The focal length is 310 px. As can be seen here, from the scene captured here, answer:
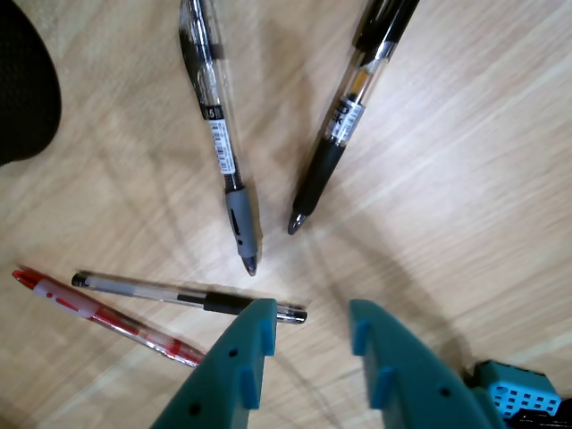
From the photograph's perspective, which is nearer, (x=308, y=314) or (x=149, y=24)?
(x=149, y=24)

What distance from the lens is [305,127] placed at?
116 mm

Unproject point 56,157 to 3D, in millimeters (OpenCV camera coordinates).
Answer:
(-92, -35, 140)

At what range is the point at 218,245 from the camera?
0.486 ft

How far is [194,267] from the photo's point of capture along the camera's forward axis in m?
0.157

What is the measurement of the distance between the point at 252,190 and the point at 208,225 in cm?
2.8

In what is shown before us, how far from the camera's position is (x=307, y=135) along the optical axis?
0.117 meters

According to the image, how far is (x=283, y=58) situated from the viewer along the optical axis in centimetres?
10.6

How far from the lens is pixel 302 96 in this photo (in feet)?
0.365

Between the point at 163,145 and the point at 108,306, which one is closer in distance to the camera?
the point at 163,145

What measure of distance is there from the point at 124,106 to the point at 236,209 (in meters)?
0.061

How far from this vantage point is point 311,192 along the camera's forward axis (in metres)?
0.120

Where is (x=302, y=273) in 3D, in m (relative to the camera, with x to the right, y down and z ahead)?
(0.020, 0.018, 0.146)

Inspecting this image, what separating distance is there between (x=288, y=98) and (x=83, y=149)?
9.2cm

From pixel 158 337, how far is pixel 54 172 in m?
0.103

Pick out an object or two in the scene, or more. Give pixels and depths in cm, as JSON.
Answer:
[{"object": "black pen", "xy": [345, 134], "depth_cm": 10.8}, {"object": "capped pen", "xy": [179, 294], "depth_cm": 16.3}]

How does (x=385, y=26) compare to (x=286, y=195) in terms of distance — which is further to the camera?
(x=286, y=195)

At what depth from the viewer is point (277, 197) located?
13.1 centimetres
